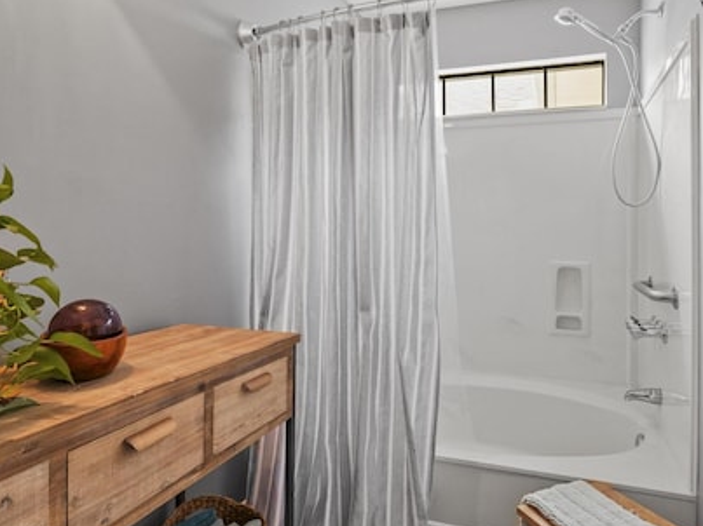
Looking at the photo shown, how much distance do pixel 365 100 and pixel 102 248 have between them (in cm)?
90

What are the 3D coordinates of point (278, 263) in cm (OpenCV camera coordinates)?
(-25, 0, 181)

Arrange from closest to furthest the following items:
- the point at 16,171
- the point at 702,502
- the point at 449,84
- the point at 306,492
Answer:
the point at 16,171
the point at 702,502
the point at 306,492
the point at 449,84

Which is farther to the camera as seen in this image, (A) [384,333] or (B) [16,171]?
(A) [384,333]

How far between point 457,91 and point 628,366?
6.21 feet

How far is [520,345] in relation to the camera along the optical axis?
269 cm

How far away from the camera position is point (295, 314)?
1792mm

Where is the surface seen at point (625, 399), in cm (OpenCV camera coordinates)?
(123, 61, 217)

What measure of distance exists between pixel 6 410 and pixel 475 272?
2.31 meters

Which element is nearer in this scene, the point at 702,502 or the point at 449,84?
the point at 702,502

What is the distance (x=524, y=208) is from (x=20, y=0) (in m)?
2.27

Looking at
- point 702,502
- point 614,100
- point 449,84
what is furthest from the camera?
point 449,84

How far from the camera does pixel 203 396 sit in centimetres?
114

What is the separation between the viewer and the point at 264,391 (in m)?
1.36

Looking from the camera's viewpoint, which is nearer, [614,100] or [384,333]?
[384,333]

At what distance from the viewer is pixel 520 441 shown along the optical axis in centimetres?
250

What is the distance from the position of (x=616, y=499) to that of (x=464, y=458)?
0.52m

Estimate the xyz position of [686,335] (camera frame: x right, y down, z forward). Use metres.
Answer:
(1.10, 0.24, 1.56)

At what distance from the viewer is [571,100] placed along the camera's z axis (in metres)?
2.80

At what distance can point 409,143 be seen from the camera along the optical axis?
1603 mm

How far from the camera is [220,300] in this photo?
187 centimetres

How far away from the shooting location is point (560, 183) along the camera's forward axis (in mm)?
2562

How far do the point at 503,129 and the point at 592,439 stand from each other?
1.64 meters
